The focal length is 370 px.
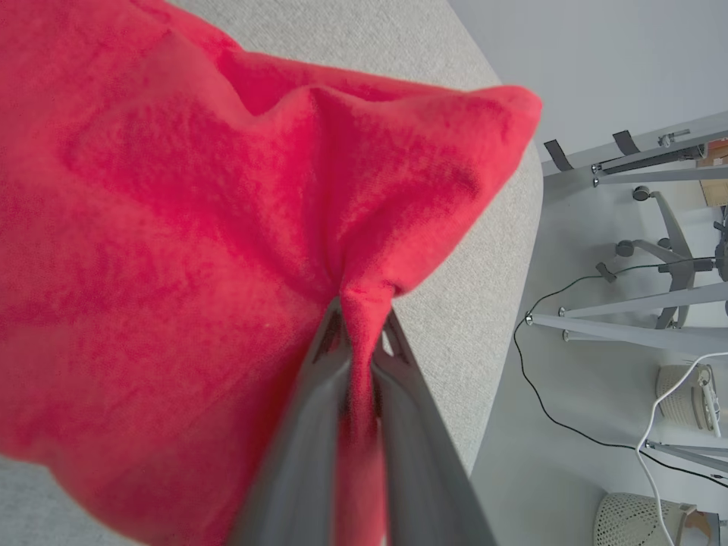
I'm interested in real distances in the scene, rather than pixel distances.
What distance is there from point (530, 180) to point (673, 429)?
1.98 metres

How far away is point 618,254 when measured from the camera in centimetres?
149.7

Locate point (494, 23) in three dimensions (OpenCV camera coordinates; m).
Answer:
(0.157, -0.299, 0.448)

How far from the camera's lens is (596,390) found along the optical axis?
4.305ft

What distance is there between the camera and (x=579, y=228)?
4.280 feet

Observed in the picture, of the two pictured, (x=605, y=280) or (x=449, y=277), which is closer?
(x=449, y=277)

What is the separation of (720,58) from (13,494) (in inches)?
24.97

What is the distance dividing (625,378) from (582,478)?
493 millimetres

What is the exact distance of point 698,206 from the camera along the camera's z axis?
209.4cm

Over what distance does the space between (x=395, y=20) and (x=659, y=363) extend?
6.665 feet

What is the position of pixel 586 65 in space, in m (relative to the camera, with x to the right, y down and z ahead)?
(0.263, -0.246, 0.445)

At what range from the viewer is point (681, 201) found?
1888mm

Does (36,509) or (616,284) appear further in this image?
(616,284)

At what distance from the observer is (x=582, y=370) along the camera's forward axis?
126.5cm

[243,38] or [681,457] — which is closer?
[243,38]

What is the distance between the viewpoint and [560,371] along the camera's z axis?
3.836 feet

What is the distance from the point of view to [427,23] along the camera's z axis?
28.3 cm

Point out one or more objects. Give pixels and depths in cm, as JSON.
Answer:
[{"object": "floor", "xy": [528, 501], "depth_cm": 99.7}]
